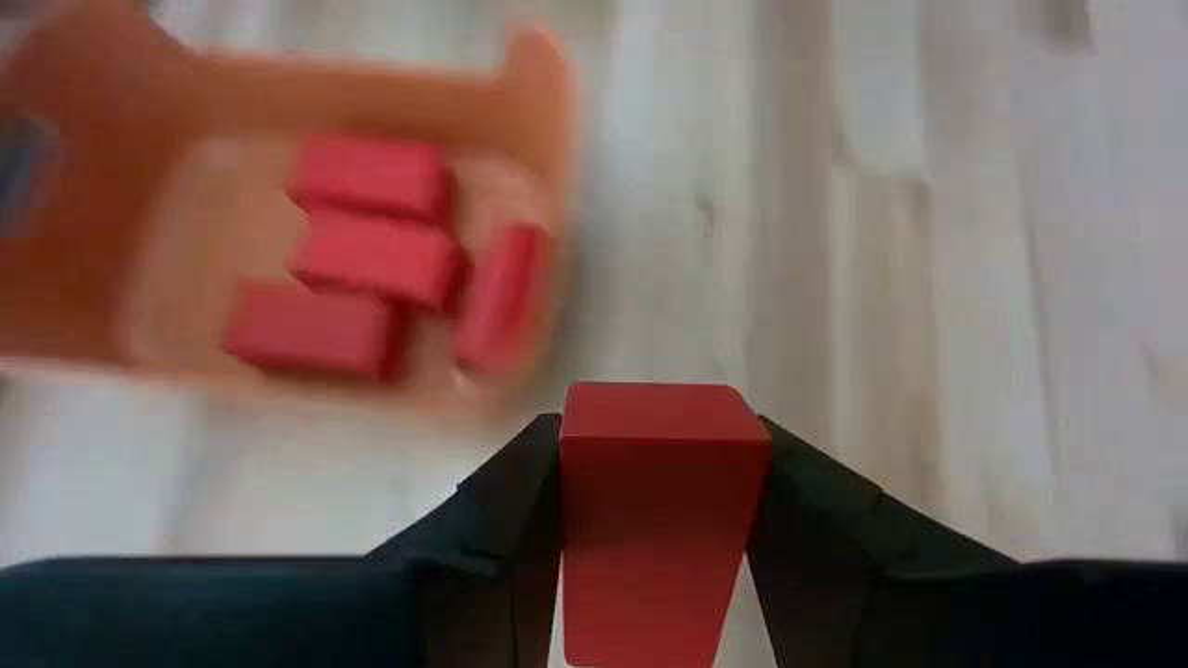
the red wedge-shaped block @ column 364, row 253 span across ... 1.2 in
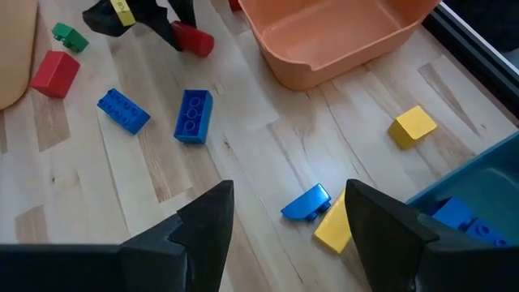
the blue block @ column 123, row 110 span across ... 1.3 in
